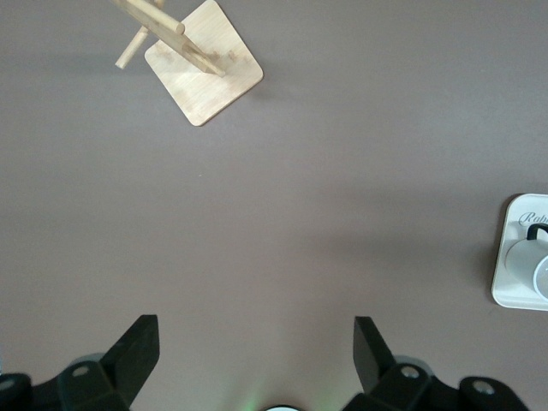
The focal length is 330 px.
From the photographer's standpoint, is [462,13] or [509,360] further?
[509,360]

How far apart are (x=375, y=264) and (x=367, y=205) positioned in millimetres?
118

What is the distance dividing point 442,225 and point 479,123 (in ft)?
0.632

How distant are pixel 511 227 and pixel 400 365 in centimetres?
63.3

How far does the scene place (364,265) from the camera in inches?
25.38

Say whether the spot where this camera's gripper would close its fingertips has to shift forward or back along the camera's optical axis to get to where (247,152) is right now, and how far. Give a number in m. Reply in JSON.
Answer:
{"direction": "forward", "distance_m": 0.458}

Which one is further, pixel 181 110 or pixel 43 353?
pixel 43 353

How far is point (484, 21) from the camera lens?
0.556m

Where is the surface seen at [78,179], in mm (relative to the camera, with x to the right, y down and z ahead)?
(-393, -59, 653)

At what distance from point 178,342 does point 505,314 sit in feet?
2.177

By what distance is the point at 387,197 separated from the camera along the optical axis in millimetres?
619

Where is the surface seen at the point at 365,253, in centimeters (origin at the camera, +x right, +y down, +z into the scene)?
(17.1, 8.6, 64.0)

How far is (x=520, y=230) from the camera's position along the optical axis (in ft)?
2.001

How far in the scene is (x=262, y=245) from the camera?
2.137ft

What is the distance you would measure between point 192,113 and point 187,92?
3.9cm

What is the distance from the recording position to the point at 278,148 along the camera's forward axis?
617mm

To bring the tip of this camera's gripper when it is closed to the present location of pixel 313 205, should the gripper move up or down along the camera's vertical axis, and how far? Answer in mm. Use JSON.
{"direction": "up", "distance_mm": 70}

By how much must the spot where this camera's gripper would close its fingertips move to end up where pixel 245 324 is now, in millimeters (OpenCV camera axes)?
(-54, 177, 519)

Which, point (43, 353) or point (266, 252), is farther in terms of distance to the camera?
point (43, 353)

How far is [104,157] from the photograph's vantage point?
643mm

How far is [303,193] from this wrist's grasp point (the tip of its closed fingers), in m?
0.477

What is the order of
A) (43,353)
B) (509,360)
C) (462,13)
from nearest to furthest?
(462,13)
(509,360)
(43,353)

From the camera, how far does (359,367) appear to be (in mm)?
140

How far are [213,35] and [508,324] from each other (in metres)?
0.780

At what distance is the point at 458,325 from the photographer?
2.143ft

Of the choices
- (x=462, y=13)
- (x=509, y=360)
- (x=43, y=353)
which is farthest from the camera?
(x=43, y=353)

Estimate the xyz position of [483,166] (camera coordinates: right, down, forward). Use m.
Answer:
(0.375, -0.077, 0.598)
